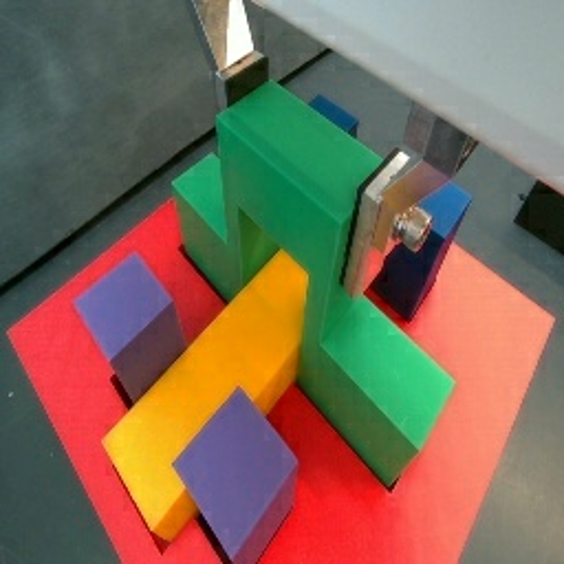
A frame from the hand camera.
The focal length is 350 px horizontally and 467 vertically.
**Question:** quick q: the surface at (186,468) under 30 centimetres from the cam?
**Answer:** Yes

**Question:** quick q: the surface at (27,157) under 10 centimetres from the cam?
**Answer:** No

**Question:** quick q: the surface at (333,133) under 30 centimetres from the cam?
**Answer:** Yes

